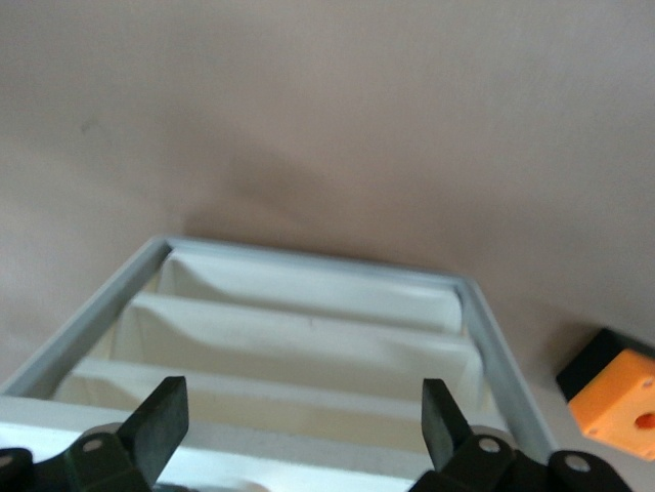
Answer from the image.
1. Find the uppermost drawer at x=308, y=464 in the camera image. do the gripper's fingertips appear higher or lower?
Higher
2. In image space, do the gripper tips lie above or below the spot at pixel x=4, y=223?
Below
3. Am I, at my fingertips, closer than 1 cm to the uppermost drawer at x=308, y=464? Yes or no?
No
